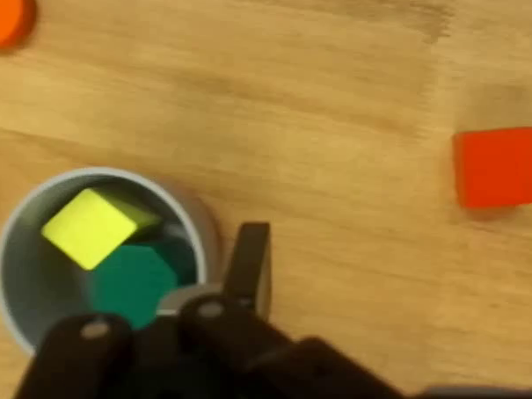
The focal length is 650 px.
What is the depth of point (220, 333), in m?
0.108
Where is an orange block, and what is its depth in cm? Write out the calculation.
Position in the image: (499, 168)
Endpoints: (494, 129), (501, 209)
Size in pixels = √((501 − 494)² + (209 − 129)²) = 80 px
True size ≈ 3.5 cm
Depth = focal length × true size ÷ size in pixels = 650 × 3.5 ÷ 80 = 28.4 cm
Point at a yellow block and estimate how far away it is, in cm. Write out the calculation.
Position in the image: (89, 229)
Endpoints: (67, 254), (127, 199)
Size in pixels = √((127 − 67)² + (254 − 199)²) = 81 px
True size ≈ 3.4 cm
Depth = focal length × true size ÷ size in pixels = 650 × 3.4 ÷ 81 = 27.3 cm
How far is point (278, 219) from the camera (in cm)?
31.1
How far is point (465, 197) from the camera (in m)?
0.281
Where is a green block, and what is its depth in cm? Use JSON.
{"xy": [134, 283], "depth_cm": 27.2}
